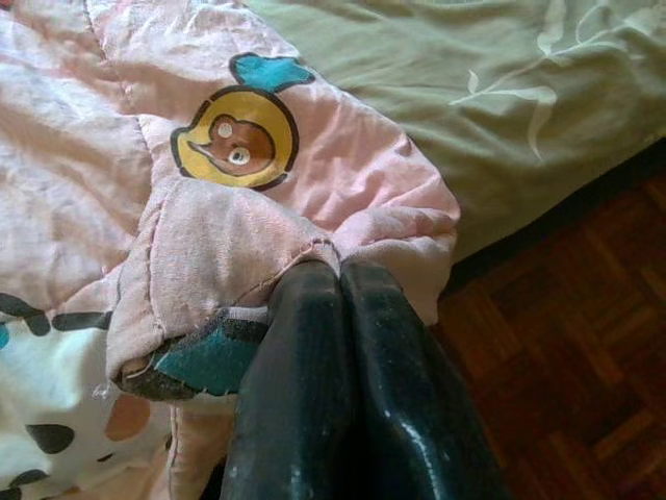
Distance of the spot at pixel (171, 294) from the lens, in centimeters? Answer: About 8.9cm.
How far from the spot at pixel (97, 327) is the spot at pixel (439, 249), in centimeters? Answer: ~18.8cm
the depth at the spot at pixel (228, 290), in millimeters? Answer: It's roughly 94mm from the lens.
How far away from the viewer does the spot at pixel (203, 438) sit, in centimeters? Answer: It's 10.3cm away.
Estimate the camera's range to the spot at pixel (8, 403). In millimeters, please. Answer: Somewhere near 216mm.
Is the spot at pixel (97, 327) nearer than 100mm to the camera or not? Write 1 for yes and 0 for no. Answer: 0
